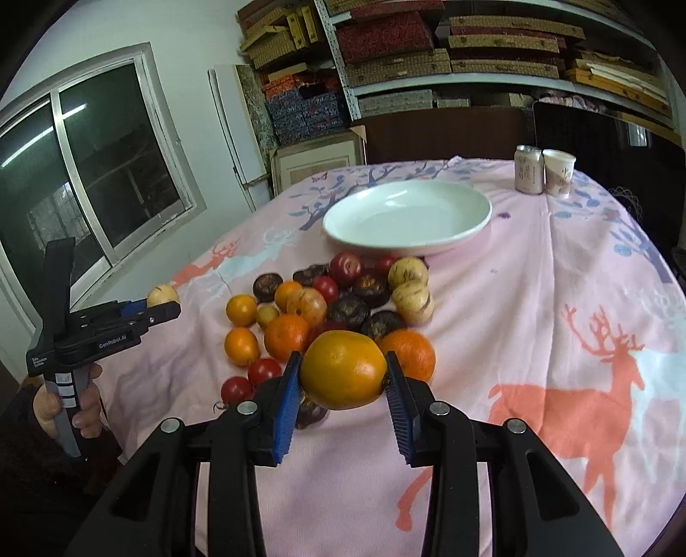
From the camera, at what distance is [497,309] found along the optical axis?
22.4 cm

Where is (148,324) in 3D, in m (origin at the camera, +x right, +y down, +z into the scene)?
(-0.183, 0.030, 0.195)

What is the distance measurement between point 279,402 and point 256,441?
18 millimetres

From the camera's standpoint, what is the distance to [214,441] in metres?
0.055

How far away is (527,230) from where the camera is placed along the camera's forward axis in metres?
0.310

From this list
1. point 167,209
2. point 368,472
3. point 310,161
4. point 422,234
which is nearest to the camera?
point 368,472

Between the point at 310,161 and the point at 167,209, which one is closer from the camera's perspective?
the point at 167,209

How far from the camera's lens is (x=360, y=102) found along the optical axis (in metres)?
1.152

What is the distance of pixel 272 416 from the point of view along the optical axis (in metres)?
0.071

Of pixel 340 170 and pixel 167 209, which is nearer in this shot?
pixel 340 170

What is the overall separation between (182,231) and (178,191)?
0.258m

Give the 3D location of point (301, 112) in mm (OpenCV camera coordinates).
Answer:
(-272, -1118, 1351)

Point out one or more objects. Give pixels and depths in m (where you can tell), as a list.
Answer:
- paper cup (558, 172)
- orange fruit (343, 369): 0.101 m
- plate (407, 217): 0.407 m
- can (528, 169): 0.372 m

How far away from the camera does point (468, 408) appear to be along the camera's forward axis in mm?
157

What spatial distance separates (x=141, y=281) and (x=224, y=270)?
971 millimetres

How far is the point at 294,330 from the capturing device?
227mm

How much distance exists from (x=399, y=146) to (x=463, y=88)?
1.591 ft

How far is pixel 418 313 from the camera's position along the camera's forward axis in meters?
0.224
